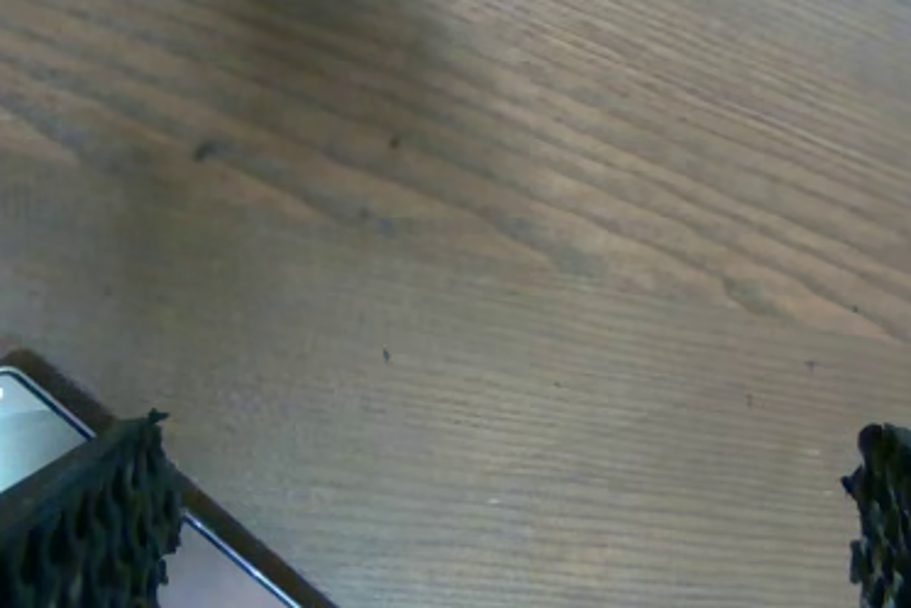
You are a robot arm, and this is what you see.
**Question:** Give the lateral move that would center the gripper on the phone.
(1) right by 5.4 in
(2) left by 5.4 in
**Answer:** 2

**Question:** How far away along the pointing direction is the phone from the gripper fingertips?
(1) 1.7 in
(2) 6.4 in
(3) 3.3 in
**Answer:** 3

